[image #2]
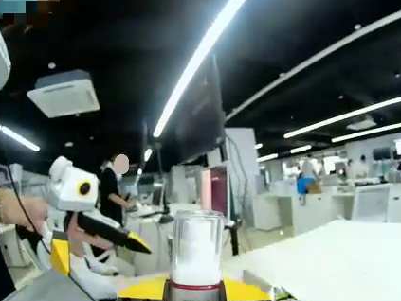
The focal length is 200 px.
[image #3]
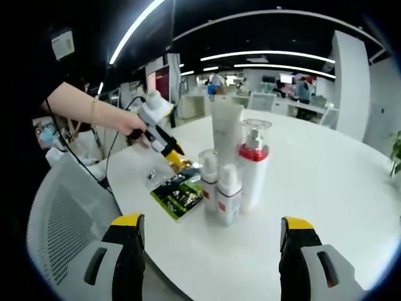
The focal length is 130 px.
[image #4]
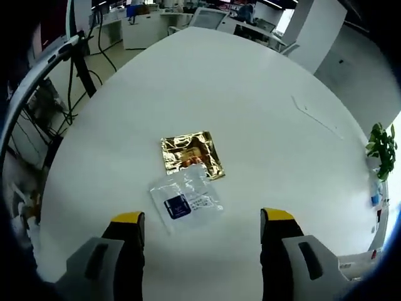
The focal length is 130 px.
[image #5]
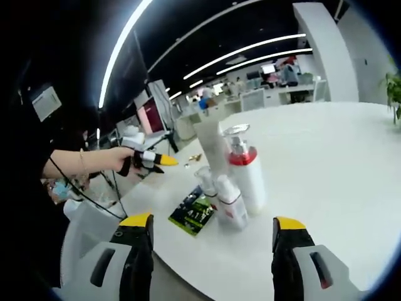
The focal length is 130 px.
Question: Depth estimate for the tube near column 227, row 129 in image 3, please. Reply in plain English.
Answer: Roughly 0.19 m from the viewpoint.

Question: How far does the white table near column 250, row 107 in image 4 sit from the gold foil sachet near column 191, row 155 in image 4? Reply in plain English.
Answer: It comes to 0.15 m.

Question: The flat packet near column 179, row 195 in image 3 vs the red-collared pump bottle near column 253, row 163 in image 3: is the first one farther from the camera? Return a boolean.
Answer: true

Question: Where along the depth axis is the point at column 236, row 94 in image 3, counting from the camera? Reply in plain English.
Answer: About 2.64 m.

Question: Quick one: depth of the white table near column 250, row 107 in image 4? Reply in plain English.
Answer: Roughly 0.23 m from the viewpoint.

